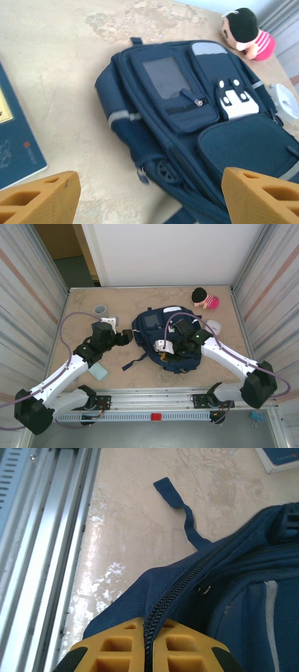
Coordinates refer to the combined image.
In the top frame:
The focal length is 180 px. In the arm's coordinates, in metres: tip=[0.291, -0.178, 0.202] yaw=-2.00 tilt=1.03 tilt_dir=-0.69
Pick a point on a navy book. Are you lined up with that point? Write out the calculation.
Navy book: at (16, 140)
Going straight down, the gripper lands at: (94, 201)
Gap right in the picture ≈ -0.110 m
Gap up in the picture ≈ 0.066 m
Picture right, in the arm's axes = (cos(yaw), sin(yaw)) = (cos(-2.00), sin(-2.00)) = (-0.416, -0.909)
Picture up, in the arm's axes = (-sin(yaw), cos(yaw)) = (0.909, -0.416)
Move = gap right × picture right + gap up × picture up = -0.110 × (-0.416, -0.909) + 0.066 × (0.909, -0.416) = (0.106, 0.073) m
Target = tip + move = (0.291, -0.178) + (0.106, 0.073) = (0.397, -0.105) m
Distance to move = √(0.106² + 0.073²) = 0.129 m
Lined up (within 0.02 m)? 0.129 ≥ 0.02, so no
